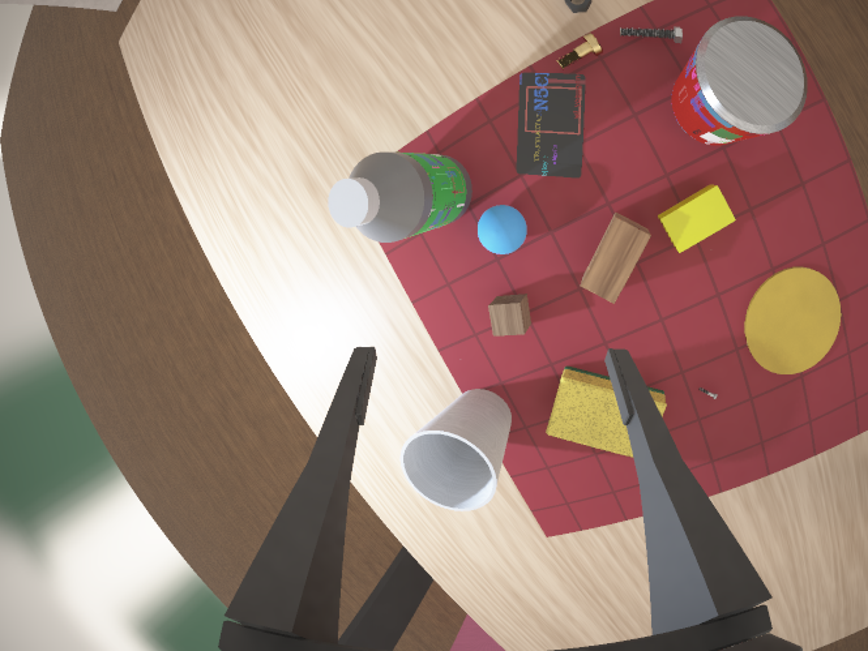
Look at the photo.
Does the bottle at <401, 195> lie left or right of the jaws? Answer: Horizontally, the bottle at <401, 195> is offset from the gripper to the left.
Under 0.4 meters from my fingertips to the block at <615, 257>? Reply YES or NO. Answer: YES
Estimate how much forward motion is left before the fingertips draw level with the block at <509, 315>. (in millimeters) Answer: Moving straight along its axis, the tool tip reaches the level of the block at <509, 315> after 189 millimeters.
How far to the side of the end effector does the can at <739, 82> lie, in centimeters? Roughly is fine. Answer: The side offset from the fingertips to the can at <739, 82> works out to 13 centimeters right.
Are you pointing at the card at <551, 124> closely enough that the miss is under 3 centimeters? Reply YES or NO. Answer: NO
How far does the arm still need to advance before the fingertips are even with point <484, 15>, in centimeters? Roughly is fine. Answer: Counting only the direction the gripper points, point <484, 15> is ahead of the jaw tips by 32 centimeters.
